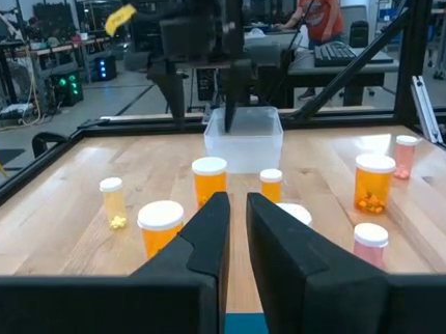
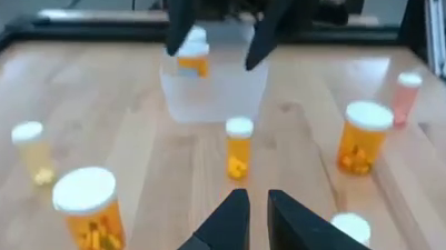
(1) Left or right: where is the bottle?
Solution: left
